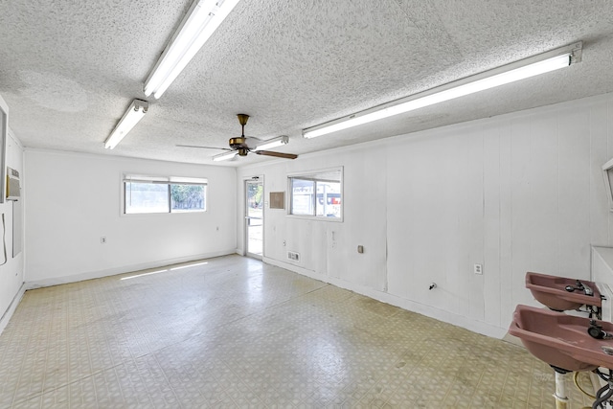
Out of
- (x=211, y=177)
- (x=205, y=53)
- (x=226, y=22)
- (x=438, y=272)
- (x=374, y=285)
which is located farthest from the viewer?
(x=211, y=177)

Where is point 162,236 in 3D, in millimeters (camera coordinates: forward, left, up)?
(5828, 3163, -694)

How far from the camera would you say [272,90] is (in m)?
2.13

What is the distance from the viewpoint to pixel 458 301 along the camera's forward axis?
123 inches

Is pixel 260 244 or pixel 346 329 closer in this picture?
pixel 346 329

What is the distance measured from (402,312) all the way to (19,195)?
5294mm

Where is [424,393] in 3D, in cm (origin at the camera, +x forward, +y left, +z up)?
(203, -90, -144)

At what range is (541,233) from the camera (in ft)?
8.44

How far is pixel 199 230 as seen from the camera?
6402mm

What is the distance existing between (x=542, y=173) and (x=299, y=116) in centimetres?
244

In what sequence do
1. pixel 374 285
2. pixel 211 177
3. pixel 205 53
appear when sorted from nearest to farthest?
pixel 205 53 → pixel 374 285 → pixel 211 177

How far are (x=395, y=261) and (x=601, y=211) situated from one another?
2.09 m

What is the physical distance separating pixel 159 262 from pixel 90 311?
2303mm

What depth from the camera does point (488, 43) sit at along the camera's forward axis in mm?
1485

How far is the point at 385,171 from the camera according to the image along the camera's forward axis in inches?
152

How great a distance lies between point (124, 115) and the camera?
2.68 metres

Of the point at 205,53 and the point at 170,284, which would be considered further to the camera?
the point at 170,284

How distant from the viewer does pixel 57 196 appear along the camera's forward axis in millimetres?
4617

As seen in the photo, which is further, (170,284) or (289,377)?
(170,284)

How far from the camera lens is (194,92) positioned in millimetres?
2143

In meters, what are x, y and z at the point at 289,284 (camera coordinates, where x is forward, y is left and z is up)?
(4.59, 0.29, -1.38)

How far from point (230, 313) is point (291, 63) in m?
3.00

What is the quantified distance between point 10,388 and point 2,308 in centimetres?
160
